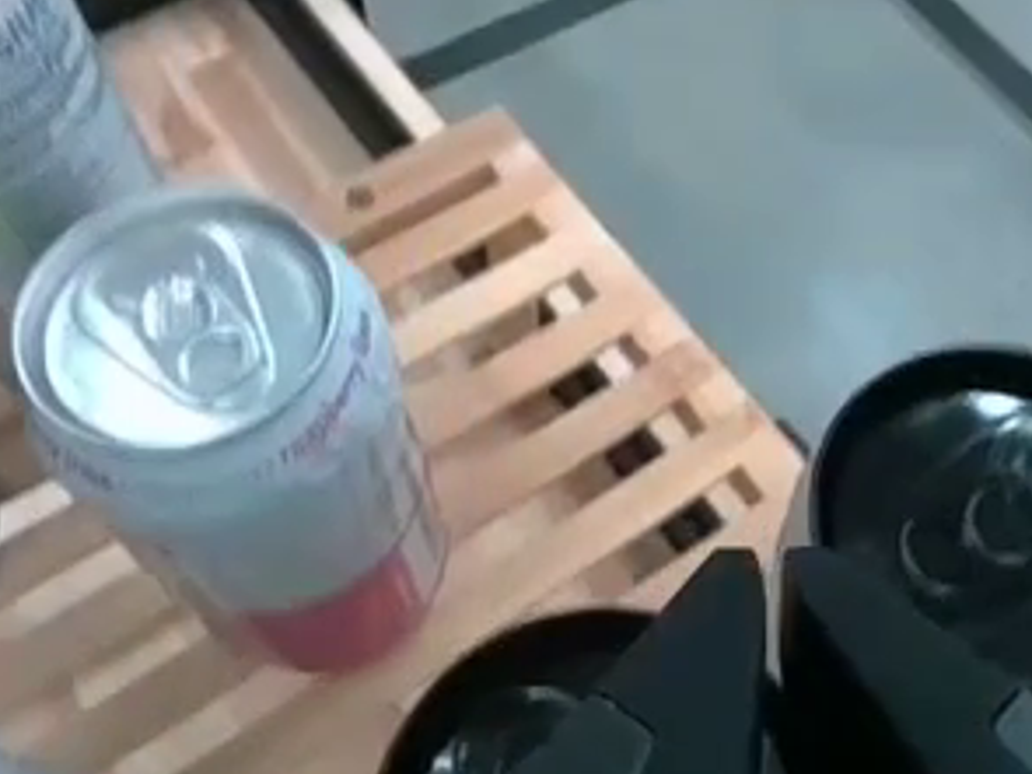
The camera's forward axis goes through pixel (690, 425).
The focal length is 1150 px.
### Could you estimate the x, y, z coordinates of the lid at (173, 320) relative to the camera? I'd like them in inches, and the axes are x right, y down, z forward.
(-3.4, -0.6, 7.7)

